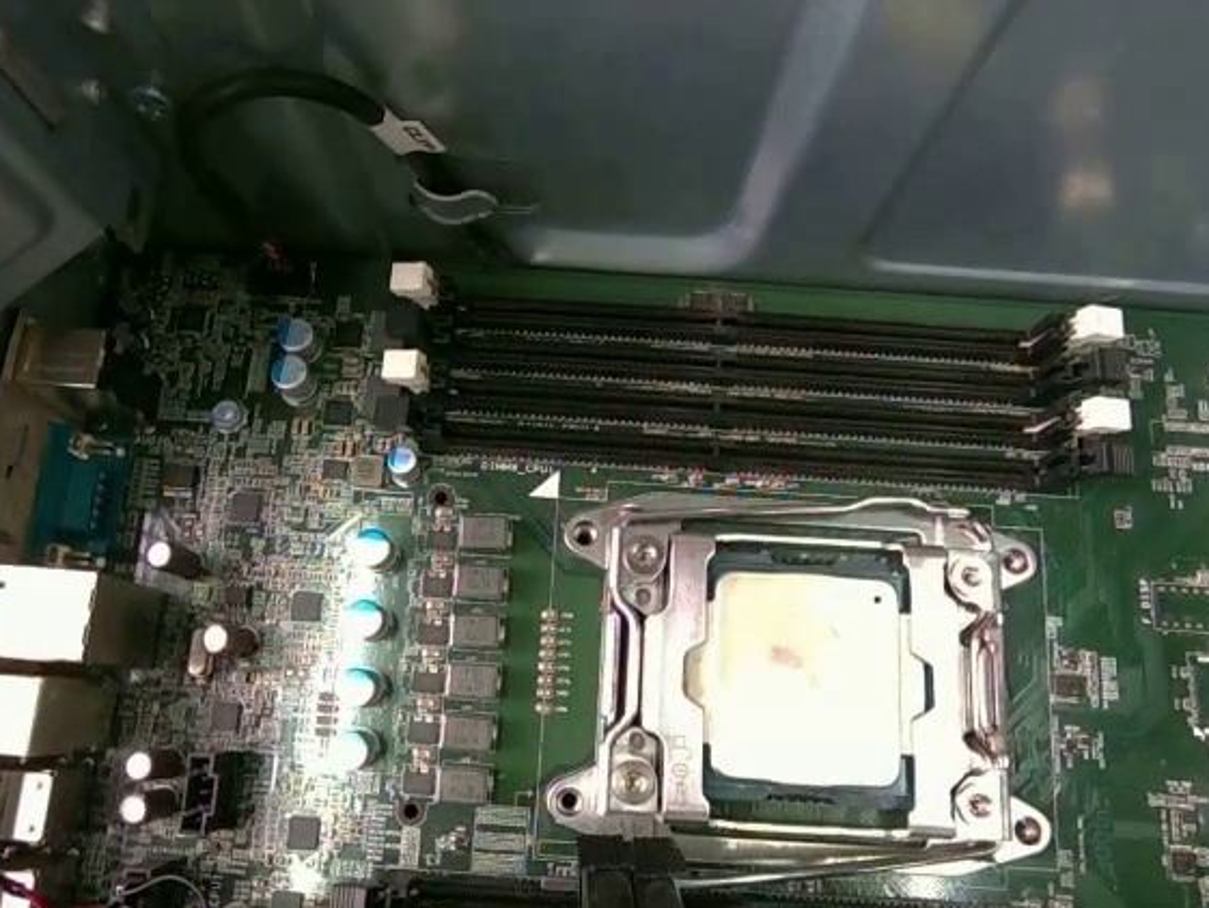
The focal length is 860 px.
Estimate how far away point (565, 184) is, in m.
0.18
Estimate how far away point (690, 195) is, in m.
0.18
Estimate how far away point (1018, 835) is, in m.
0.17
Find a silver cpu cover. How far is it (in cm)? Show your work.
Location: (811, 650)
Edges: (603, 671), (1006, 689)
Size in pixels = √((1006 - 603)² + (689 - 671)²) = 403 px
Physical size ≈ 8.3 cm
Depth = focal length · physical size / size in pixels = 860 · 8.3 / 403 = 17.7 cm
